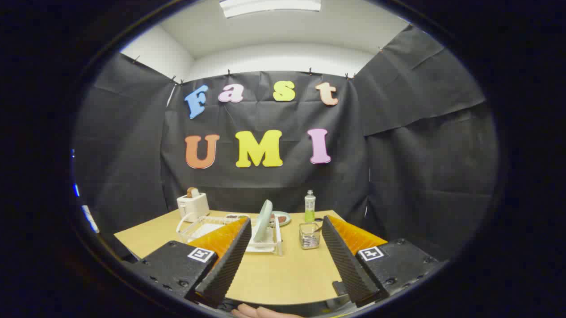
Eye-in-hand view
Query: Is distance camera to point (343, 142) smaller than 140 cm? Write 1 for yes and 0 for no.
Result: 1
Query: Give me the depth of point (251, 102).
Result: around 109.2 cm
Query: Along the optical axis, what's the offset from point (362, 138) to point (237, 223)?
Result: around -93.7 cm
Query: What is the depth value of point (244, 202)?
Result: around 99.7 cm
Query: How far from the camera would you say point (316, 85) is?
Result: around 115.1 cm
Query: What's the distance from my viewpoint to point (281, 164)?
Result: around 105.1 cm
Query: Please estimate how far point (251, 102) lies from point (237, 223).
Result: around 116.5 cm
